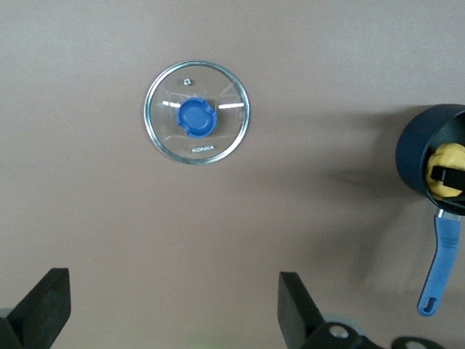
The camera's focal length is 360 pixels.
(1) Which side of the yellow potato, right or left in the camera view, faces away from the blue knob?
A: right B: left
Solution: A: right
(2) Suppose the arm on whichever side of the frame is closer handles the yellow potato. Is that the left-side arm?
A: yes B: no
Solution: B: no
